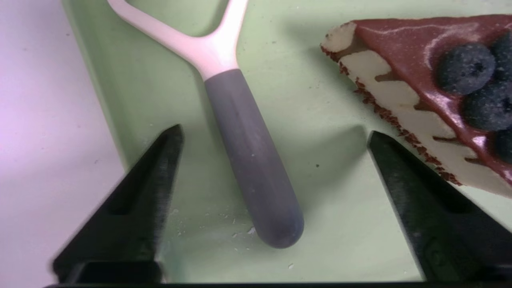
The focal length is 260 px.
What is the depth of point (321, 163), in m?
0.134
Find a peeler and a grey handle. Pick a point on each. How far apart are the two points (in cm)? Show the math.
Peeler: pixel (209, 51), depth ≈ 11.3 cm
Grey handle: pixel (257, 164), depth ≈ 11.3 cm
Gap in the image plane ≈ 5.4 cm
Depth gap = 11.3 − 11.3 = 0.0 cm
Distance = √(gap in the image plane² + depth gap²) = √(5.4² + 0.0²) = 5.4 cm
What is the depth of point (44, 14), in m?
0.118
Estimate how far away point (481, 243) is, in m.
0.066
